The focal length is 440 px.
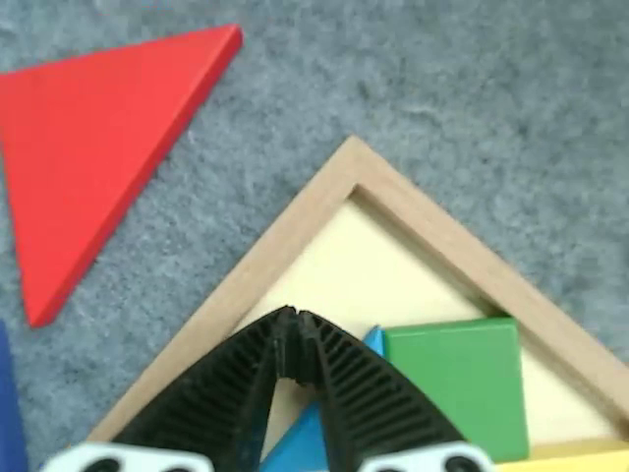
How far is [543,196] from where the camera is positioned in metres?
0.129

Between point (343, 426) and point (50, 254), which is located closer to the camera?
point (343, 426)

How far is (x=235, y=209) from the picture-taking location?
0.413 feet

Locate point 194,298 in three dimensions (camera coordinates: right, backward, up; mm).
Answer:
(-37, -124, -17)

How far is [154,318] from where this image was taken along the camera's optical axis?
4.83 inches

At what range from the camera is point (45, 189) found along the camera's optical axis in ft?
0.381

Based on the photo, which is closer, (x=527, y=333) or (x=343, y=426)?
(x=343, y=426)

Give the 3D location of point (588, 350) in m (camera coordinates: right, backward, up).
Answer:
(0.069, -0.117, -0.030)

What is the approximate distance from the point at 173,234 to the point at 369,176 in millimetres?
57

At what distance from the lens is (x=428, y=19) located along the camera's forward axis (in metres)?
0.132

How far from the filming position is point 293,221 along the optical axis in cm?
11.7

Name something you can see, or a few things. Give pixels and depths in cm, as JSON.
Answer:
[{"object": "red triangle", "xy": [93, 137], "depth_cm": 11.7}, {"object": "square wooden tray", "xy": [284, 230], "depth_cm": 11.7}]

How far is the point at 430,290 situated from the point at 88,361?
9.6cm

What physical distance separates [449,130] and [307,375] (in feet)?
0.260

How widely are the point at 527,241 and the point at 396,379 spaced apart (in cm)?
6.1

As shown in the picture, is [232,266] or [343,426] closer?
[343,426]

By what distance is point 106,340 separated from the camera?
0.400 ft

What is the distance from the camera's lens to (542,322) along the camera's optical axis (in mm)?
117
